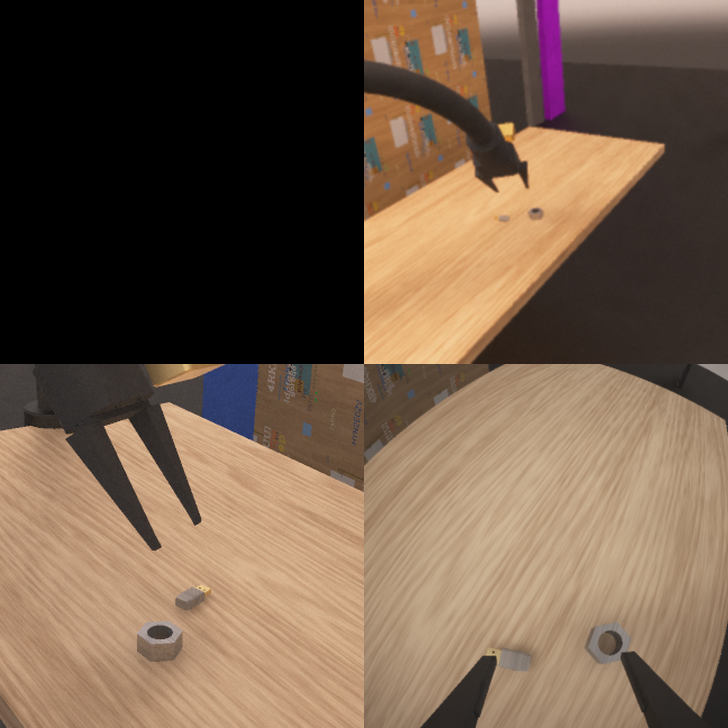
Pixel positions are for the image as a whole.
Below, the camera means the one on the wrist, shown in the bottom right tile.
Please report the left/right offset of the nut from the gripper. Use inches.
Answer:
2.0 inches right
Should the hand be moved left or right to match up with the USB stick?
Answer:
left
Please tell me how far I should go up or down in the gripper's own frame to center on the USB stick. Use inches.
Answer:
1.7 inches down
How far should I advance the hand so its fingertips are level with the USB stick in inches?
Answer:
about 2.1 inches
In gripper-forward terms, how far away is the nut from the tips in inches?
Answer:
about 2.6 inches
